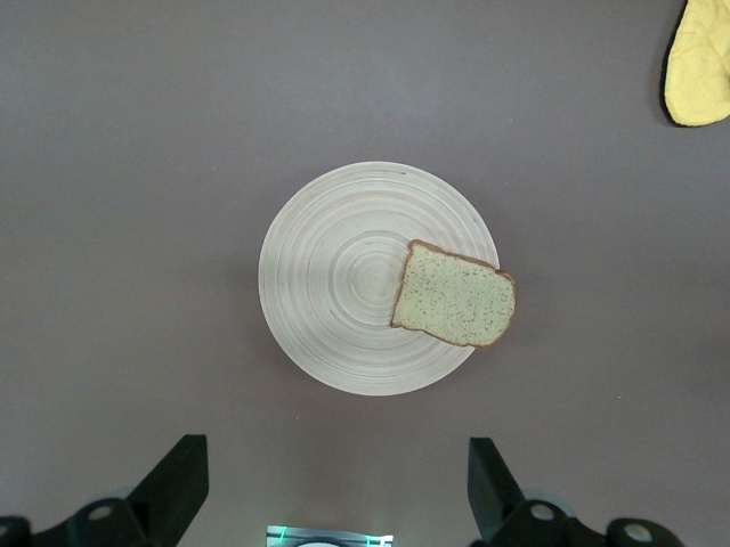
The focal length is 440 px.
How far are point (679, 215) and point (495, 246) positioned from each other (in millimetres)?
235

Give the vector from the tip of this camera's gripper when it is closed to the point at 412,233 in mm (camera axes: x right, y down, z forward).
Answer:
(65, -119, 392)

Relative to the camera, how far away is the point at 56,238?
58.2 centimetres

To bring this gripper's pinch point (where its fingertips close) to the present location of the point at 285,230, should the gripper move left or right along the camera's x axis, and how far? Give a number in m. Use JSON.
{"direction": "left", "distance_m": 0.091}

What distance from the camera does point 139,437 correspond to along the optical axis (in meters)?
0.650

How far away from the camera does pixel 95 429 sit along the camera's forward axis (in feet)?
2.127

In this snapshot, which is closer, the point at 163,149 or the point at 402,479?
the point at 163,149

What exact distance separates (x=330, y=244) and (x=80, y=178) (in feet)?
1.091

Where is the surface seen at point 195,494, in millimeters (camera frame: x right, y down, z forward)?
(-56, 69, 141)

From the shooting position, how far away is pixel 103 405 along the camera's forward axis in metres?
0.639

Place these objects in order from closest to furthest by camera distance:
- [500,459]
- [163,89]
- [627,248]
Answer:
[500,459] < [163,89] < [627,248]

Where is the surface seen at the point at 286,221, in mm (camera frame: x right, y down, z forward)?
(-99, -69, 537)

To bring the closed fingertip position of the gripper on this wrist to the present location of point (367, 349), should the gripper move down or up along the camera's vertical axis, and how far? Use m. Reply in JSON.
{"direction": "down", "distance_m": 0.033}

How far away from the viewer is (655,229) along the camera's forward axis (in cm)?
56.5

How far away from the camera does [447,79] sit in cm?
52.8

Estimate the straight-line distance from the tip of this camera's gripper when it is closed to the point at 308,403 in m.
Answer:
0.492

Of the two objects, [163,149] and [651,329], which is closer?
[163,149]

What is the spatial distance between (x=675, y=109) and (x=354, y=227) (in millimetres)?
406

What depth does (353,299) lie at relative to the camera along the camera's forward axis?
0.584 metres

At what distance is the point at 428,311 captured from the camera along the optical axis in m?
0.556

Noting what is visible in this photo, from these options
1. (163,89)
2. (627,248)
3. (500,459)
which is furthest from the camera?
(627,248)

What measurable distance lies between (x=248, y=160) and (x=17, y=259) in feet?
1.132

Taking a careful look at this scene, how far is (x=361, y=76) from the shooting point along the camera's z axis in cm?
52.9

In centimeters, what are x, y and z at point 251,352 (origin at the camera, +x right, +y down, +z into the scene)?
(-16.4, 10.4, 61.9)

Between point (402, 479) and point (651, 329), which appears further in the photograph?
point (402, 479)

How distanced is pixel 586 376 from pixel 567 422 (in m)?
0.074

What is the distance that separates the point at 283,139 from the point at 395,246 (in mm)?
193
